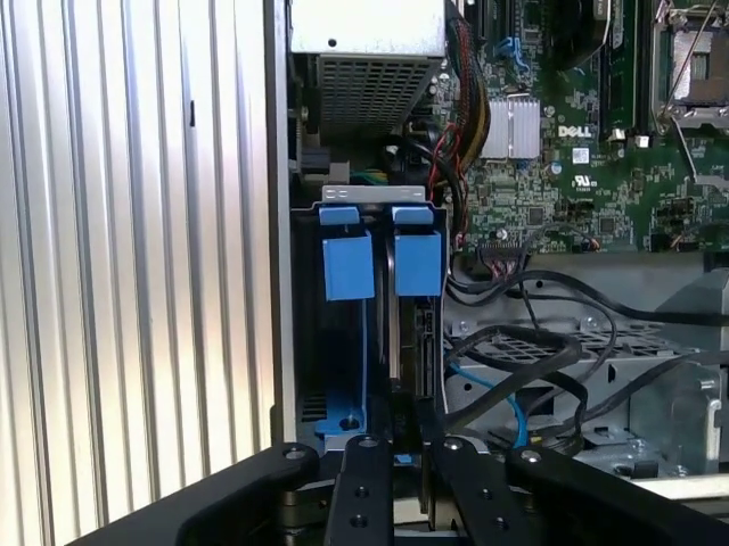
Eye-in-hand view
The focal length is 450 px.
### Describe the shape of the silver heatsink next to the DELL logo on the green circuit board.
It is roughly rectangular with thin parallel fins.

### How far apart, point to point, are the spot @ <408, 341> and the point at <296, 529>, in cm? Round it. Return JSON.
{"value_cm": 11}

### Along the viewing direction, how far away is the point at <596, 188>, in cm? Round it. Return JSON.
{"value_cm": 34}

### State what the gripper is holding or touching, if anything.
The black gripper fingers are near the lower end of the drive bay, but it's not clear whether they are holding or touching anything.

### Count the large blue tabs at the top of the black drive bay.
Two large blue tabs.

